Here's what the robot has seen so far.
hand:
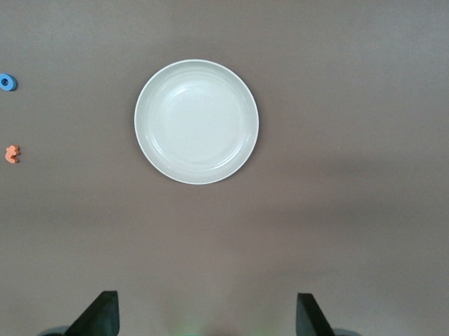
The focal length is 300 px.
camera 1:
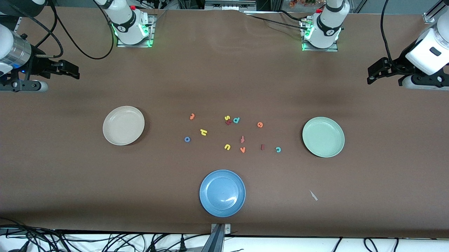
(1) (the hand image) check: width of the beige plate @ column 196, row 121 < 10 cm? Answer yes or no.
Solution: no
